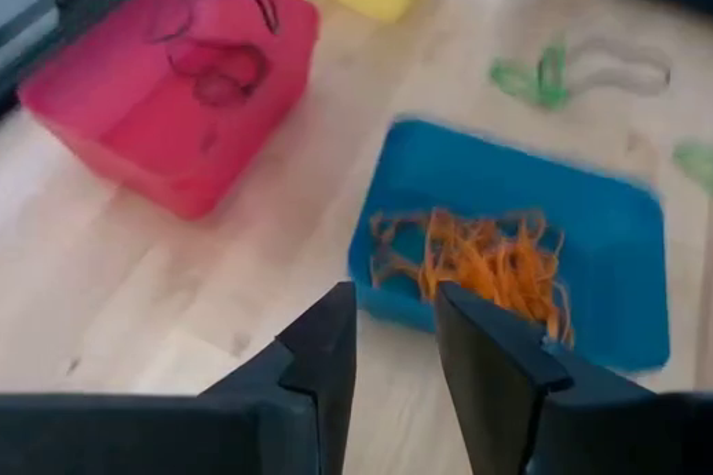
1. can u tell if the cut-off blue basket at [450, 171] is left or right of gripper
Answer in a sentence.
That's right.
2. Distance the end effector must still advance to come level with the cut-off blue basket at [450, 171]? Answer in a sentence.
The cut-off blue basket at [450, 171] is 223 millimeters ahead.
